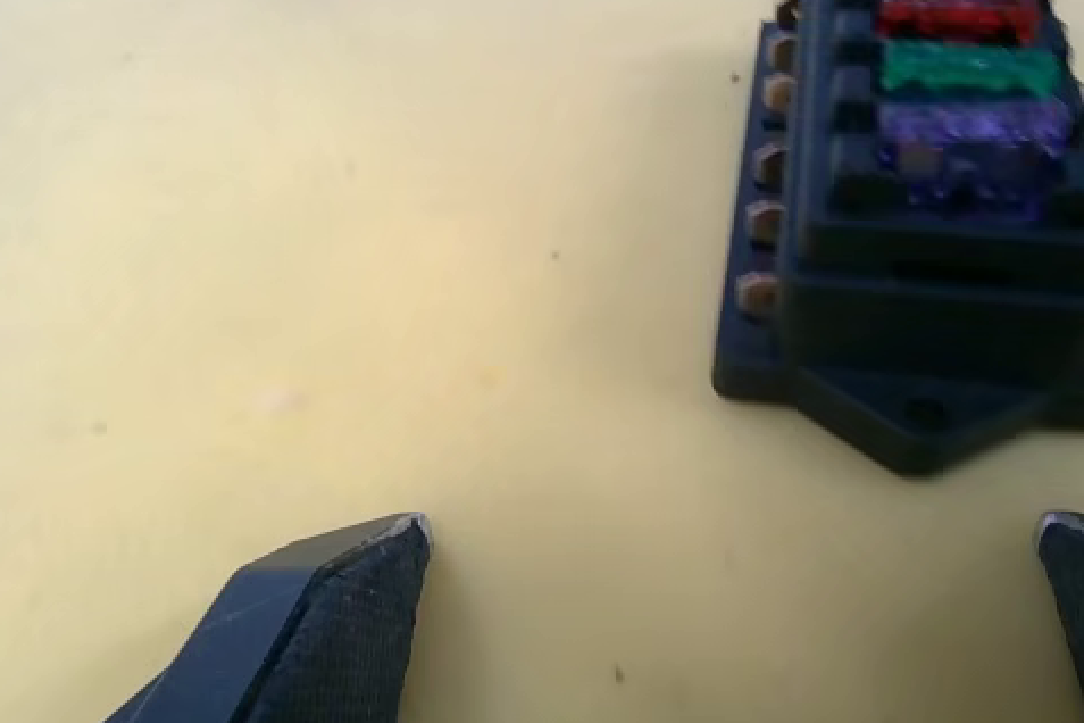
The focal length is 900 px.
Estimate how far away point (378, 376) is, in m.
0.119
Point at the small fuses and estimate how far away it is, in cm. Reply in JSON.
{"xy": [969, 69], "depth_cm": 10.9}
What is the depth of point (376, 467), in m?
0.110
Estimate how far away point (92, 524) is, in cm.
10.8
